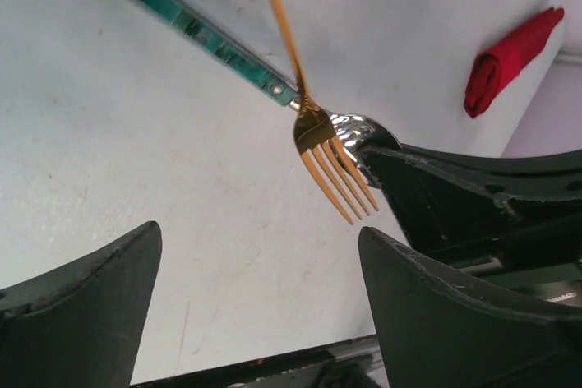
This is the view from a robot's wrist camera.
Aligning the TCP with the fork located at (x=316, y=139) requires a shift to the right.
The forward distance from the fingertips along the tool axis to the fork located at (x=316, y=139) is 7 centimetres.
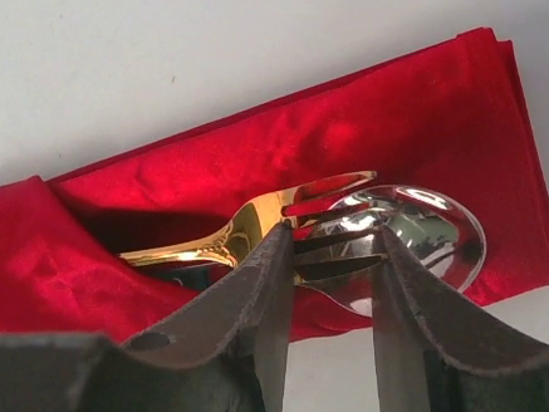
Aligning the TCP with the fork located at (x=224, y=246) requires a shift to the left.
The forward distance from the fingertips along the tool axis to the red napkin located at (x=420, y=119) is 3 centimetres.
